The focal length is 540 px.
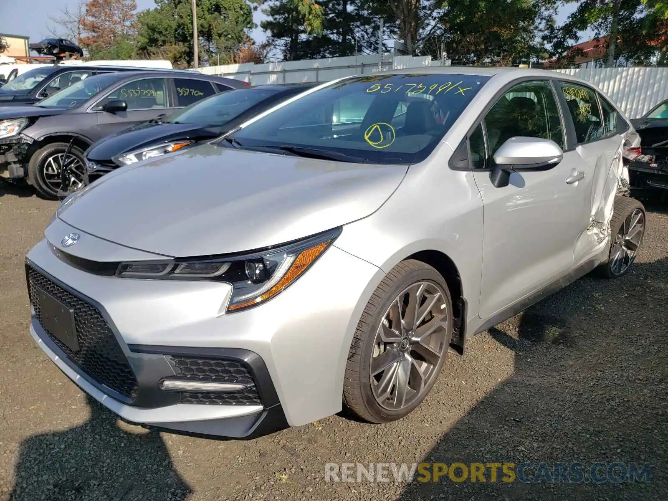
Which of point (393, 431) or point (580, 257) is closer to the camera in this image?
point (393, 431)

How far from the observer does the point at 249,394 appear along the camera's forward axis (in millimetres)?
1974

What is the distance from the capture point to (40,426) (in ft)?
8.19

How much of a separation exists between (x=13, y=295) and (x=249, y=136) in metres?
2.20

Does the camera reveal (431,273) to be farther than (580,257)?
No

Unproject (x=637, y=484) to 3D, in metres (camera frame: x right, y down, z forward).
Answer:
(1.24, 0.96, 2.20)

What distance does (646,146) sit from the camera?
6566 mm

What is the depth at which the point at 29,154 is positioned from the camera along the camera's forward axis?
6840 millimetres

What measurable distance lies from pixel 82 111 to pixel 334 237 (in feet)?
21.0

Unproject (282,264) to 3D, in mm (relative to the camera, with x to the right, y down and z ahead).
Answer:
(-192, 50, 1980)

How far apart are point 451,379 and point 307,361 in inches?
50.0

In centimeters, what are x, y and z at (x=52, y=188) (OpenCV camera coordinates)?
(-371, -82, 707)

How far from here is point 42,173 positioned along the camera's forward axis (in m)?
6.95

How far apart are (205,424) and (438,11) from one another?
2732 cm

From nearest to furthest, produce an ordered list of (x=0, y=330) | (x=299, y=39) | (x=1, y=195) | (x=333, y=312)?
(x=333, y=312) → (x=0, y=330) → (x=1, y=195) → (x=299, y=39)

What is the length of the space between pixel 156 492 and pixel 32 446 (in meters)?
0.69

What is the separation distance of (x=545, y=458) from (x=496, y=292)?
0.89 metres

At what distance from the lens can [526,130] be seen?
321cm

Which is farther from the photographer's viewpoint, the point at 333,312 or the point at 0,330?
the point at 0,330

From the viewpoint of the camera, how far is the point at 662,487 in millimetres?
2174

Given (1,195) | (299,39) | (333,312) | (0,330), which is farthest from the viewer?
(299,39)

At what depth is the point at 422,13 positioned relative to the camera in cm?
2636

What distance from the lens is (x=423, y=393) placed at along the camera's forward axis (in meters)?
2.62
